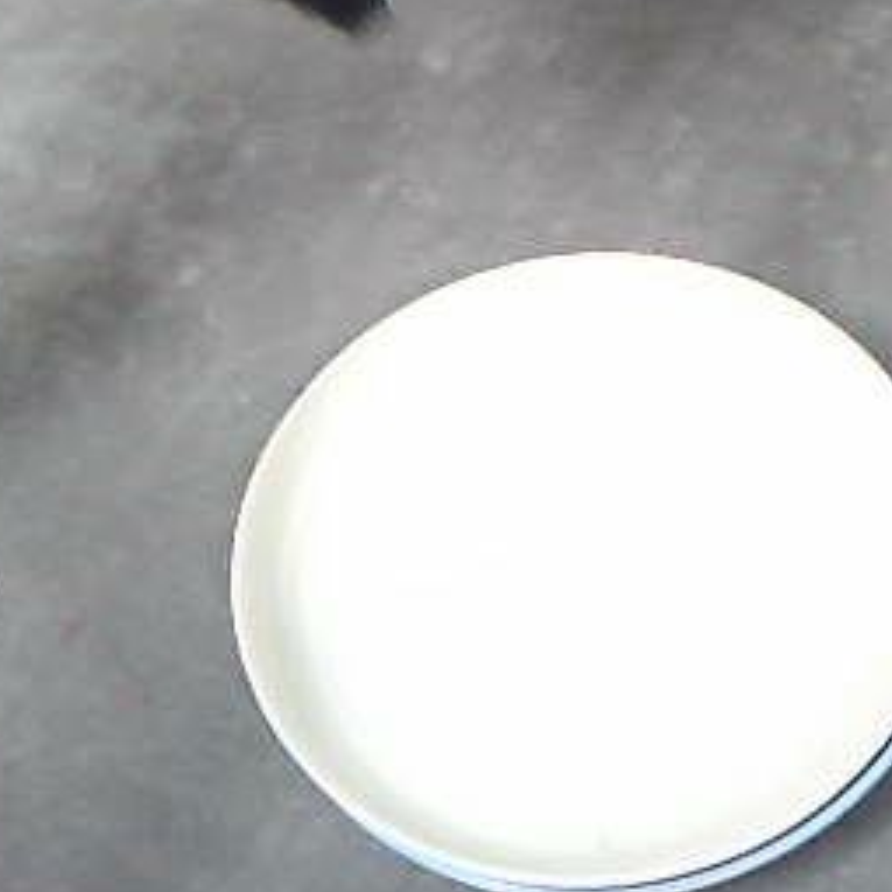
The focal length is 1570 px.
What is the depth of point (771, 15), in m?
0.606
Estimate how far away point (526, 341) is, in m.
0.508
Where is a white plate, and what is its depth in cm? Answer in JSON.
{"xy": [599, 571], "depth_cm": 46.8}
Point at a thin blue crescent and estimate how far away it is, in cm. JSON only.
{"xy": [799, 841], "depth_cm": 38.8}
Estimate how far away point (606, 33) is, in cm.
62.2
